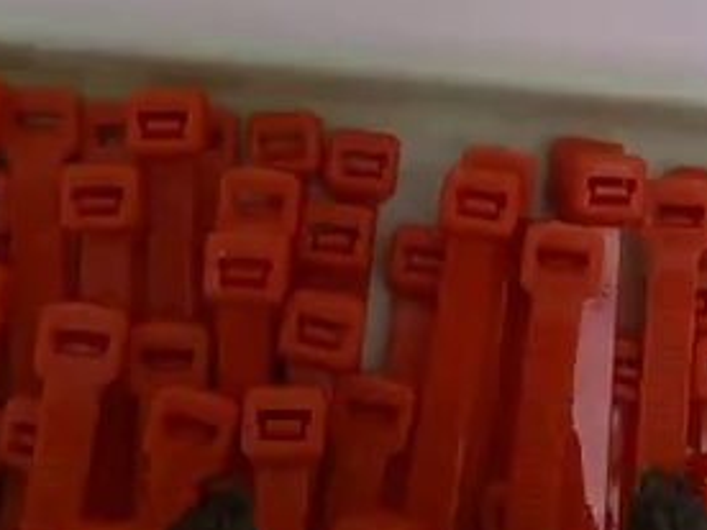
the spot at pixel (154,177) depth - 12.1 cm
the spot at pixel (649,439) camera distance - 11.7 cm
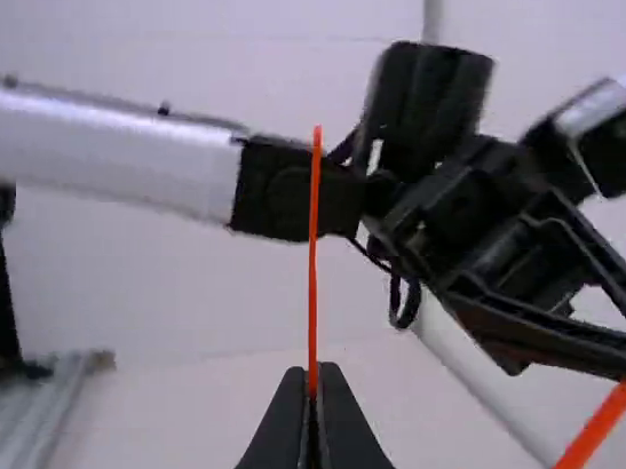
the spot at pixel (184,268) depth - 84.5 cm
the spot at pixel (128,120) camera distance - 25.3 cm
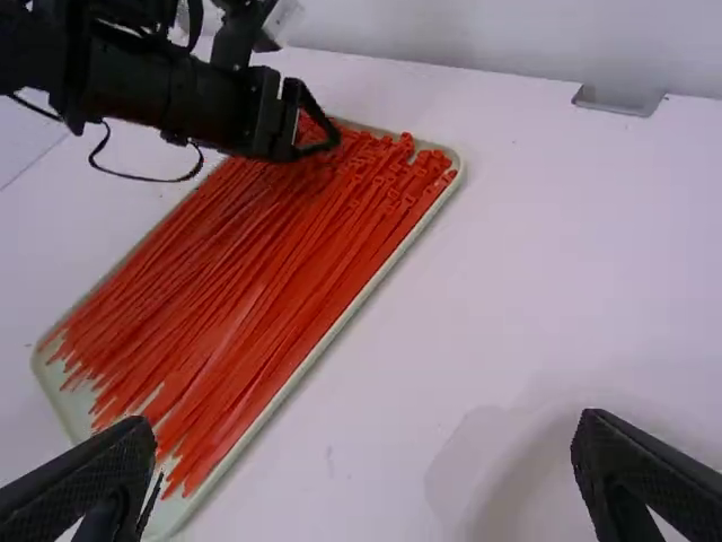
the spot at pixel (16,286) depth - 50.6 cm
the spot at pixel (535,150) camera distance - 36.5 cm
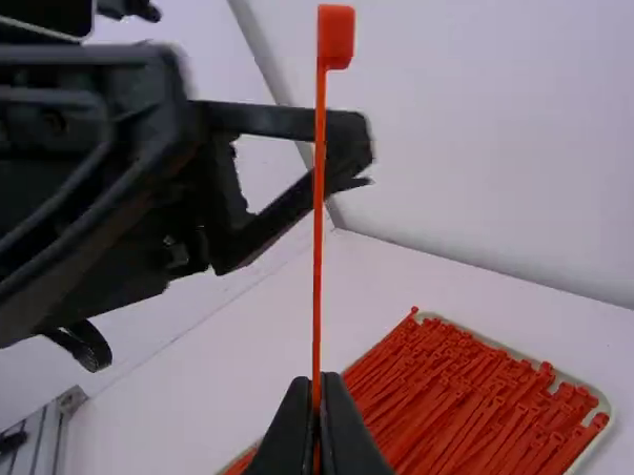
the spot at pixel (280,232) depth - 14.2 cm
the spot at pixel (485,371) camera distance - 43.9 cm
